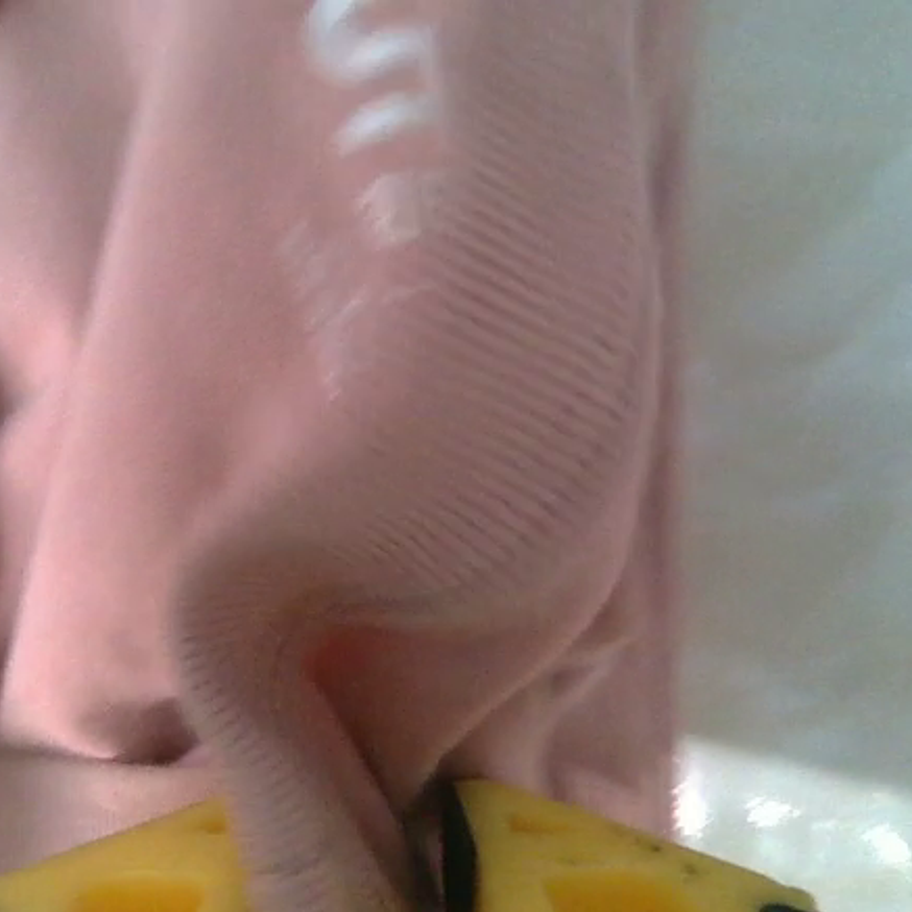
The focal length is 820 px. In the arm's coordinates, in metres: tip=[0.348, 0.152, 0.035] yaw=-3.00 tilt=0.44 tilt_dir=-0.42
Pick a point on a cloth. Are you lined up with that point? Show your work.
Cloth: pixel (188, 364)
Where the gripper would land: (436, 729)
Error right in the picture: about -0.028 m
Error up in the picture: about 0.050 m
Picture right, in the arm's axes = (cos(yaw), sin(yaw)) = (cos(-3.00), sin(-3.00)) = (-0.990, -0.141)
Picture up, in the arm's axes = (-sin(yaw), cos(yaw)) = (0.141, -0.990)
Move = error right * picture right + error up * picture up = -0.028 * (-0.990, -0.141) + 0.050 * (0.141, -0.990) = (0.035, -0.046) m
New position = tip + move = (0.348, 0.152) + (0.035, -0.046) = (0.383, 0.106) m
Distance to move = sqrt(0.035^2 + (-0.046)^2) = 0.058 m
Lined up (within 0.02 m)? 0.058 >= 0.02, so no
